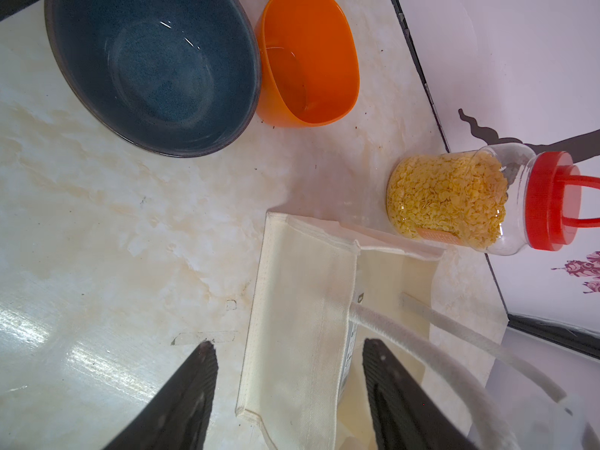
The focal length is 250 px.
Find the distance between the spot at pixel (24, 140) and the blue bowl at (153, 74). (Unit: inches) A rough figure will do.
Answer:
They're about 4 inches apart.
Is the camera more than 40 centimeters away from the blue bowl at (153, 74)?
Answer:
No.
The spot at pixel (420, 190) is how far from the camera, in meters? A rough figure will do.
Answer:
Looks like 0.38 meters.
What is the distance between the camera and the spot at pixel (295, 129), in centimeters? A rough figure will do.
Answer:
That's 32 centimeters.
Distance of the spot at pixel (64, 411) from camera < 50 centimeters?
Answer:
Yes.
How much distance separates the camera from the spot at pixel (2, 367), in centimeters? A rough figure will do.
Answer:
19 centimeters or so.
